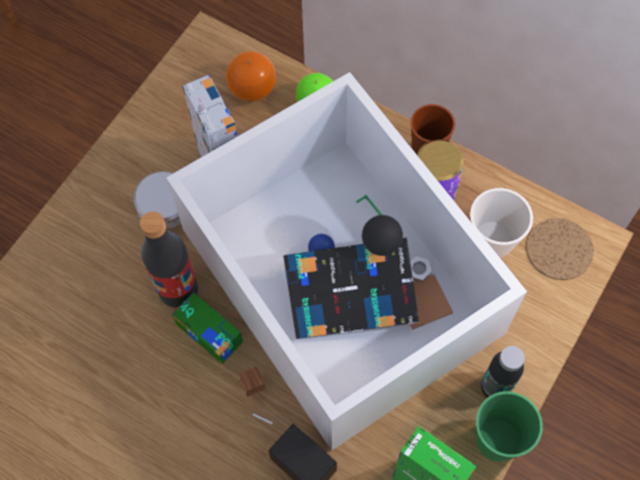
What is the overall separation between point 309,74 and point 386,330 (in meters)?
0.422

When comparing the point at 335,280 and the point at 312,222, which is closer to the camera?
the point at 335,280

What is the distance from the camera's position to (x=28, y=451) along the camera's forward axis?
136.5 cm

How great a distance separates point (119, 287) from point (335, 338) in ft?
1.073

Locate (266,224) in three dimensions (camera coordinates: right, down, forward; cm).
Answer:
(-8.1, -2.3, 149.7)

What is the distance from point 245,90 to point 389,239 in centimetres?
36.9

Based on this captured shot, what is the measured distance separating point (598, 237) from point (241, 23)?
1.488m

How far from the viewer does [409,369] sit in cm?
123.1

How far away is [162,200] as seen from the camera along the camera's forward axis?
1.479m

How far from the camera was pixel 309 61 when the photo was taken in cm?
227.4

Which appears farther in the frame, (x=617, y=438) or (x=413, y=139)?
(x=617, y=438)

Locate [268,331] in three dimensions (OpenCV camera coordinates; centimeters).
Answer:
(-6.6, 11.7, 127.3)

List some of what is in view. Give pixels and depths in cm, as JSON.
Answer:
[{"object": "bottle", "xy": [503, 371], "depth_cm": 128.5}, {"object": "cube", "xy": [252, 381], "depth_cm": 137.3}]

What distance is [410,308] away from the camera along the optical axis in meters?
1.398

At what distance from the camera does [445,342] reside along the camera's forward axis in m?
1.244

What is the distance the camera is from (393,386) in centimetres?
125.7

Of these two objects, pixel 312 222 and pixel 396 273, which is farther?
pixel 312 222

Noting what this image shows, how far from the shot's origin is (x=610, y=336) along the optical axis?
2330 millimetres
